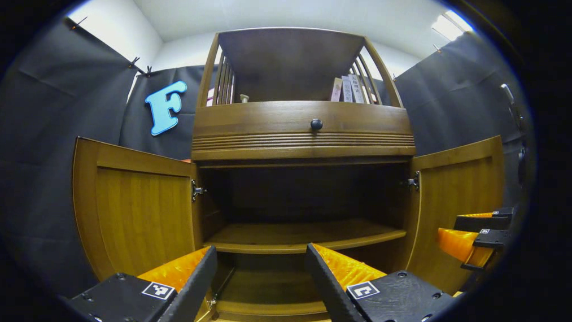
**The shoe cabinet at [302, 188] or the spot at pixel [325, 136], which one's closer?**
The spot at pixel [325, 136]

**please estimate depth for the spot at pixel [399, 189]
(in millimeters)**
Roughly 410 millimeters

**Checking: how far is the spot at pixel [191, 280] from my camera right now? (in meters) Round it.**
Roughly 0.07 meters

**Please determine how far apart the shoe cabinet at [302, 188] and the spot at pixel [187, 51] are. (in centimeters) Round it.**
Roughly 165 centimeters

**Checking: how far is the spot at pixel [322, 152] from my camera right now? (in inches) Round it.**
Roughly 14 inches

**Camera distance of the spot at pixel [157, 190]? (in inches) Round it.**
Roughly 9 inches

